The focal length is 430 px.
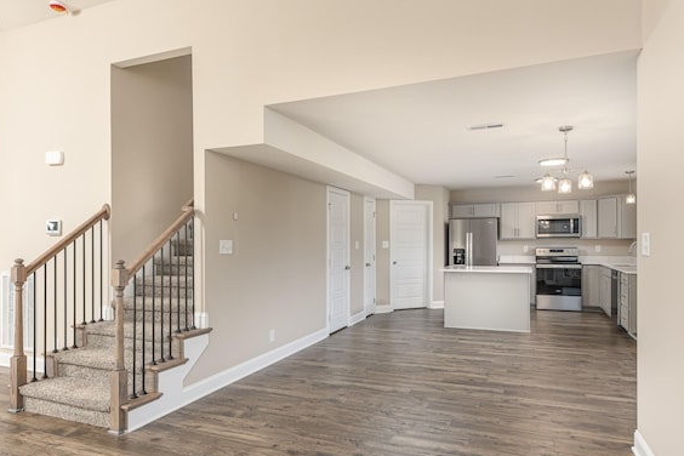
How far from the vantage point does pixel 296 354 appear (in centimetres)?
503

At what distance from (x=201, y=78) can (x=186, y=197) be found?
168cm

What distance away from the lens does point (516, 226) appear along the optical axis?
8.61m

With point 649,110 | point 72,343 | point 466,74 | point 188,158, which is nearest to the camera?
point 649,110

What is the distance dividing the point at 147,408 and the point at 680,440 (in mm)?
3269

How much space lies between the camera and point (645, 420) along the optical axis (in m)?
2.42

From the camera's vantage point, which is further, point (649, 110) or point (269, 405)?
point (269, 405)

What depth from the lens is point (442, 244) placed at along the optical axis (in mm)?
8536

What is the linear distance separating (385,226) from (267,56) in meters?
4.94

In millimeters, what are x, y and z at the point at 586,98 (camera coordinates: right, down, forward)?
(1947, -1027, 3355)

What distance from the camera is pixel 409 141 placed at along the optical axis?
15.8ft

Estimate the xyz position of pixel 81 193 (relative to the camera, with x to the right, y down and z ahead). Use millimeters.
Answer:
(-2563, -339, 4303)

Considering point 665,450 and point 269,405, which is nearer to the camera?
point 665,450

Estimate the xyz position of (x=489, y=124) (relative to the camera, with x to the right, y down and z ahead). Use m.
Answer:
(1.42, -1.00, 4.09)

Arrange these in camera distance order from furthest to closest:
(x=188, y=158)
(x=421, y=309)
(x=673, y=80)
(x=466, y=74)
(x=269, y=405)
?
1. (x=421, y=309)
2. (x=188, y=158)
3. (x=269, y=405)
4. (x=466, y=74)
5. (x=673, y=80)

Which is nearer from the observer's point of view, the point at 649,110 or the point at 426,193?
the point at 649,110

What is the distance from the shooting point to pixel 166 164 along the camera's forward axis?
477 cm

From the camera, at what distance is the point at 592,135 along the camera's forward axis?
178 inches

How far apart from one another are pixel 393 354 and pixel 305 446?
7.77 ft

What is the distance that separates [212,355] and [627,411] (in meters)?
3.43

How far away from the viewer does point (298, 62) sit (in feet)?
11.2

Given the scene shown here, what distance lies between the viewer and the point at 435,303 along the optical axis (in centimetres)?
838

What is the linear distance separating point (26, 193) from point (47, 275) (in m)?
0.96
